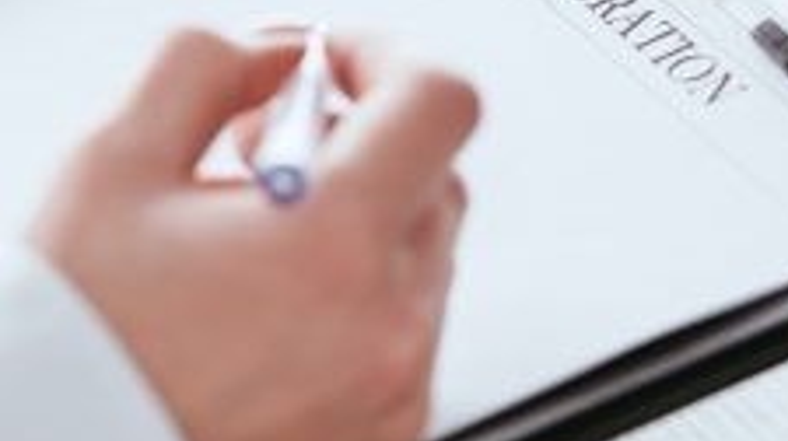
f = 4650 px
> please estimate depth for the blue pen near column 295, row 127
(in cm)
112.0 centimeters
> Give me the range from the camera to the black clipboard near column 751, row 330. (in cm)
112.8 centimeters
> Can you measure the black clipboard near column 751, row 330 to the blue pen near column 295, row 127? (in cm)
12.1 centimeters
